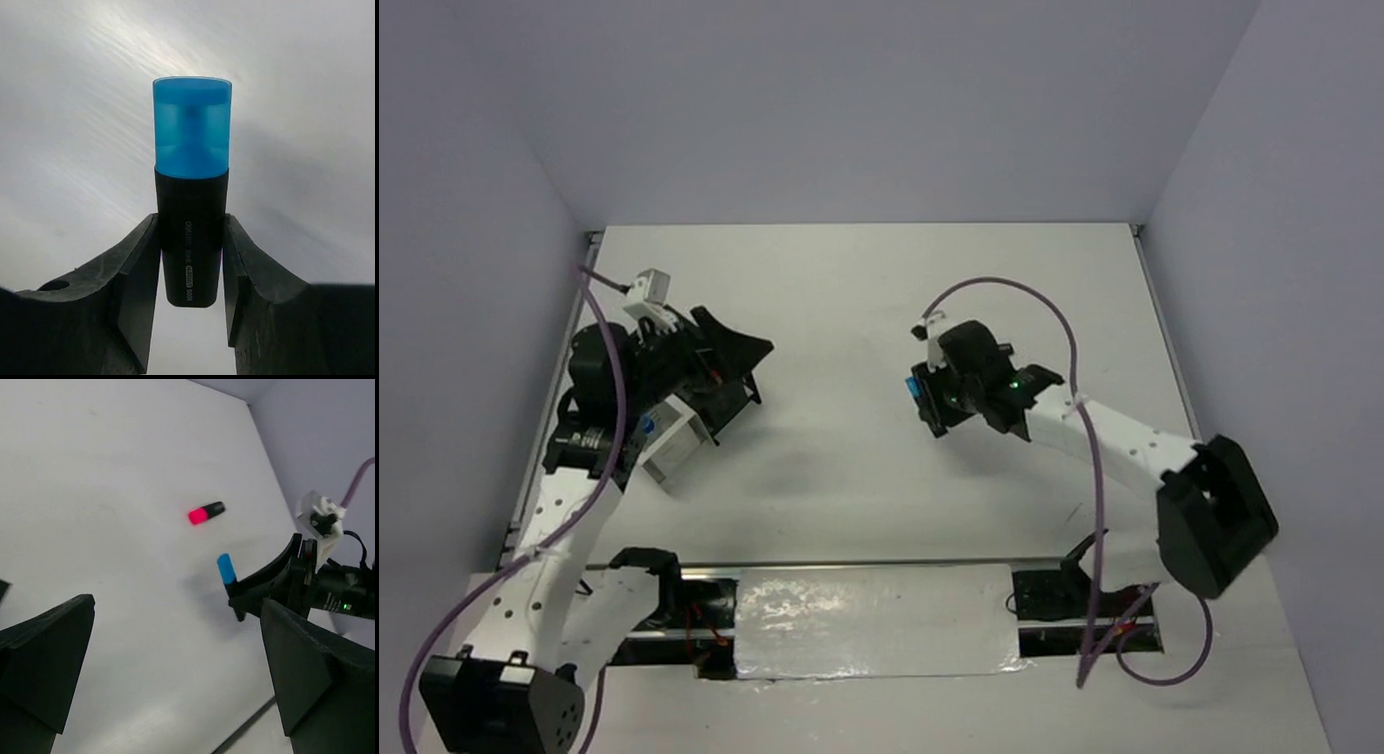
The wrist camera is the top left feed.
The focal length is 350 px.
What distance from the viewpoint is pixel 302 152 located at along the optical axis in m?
0.221

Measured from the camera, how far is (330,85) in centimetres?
21.1

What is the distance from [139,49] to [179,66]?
30 millimetres

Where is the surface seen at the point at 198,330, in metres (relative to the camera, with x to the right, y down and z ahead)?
(0.008, 0.107, 0.259)

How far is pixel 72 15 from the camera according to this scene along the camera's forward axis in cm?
23.6

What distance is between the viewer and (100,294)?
6.8 centimetres

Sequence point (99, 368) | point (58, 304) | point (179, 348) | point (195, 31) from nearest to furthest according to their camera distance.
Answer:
1. point (58, 304)
2. point (99, 368)
3. point (195, 31)
4. point (179, 348)

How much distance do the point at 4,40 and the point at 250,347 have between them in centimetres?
27.3

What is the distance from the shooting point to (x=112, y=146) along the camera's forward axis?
247 mm

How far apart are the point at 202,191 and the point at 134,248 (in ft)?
0.109

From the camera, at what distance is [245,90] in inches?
8.73

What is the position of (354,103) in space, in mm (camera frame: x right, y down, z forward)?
(105, -53, 210)

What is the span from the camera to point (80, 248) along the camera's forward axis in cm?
26.6

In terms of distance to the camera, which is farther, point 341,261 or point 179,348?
point 179,348

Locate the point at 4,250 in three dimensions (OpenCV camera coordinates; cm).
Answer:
(-14.5, 5.0, 28.0)

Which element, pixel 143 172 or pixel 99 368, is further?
pixel 143 172

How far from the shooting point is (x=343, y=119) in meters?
0.213

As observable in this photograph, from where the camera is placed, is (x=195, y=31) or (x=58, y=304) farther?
(x=195, y=31)

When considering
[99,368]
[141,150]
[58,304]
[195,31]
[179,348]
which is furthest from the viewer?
[179,348]

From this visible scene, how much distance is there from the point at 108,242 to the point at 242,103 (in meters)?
0.140

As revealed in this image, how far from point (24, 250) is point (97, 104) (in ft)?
0.427

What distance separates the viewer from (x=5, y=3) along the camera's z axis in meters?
0.244

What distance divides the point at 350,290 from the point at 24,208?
0.903ft
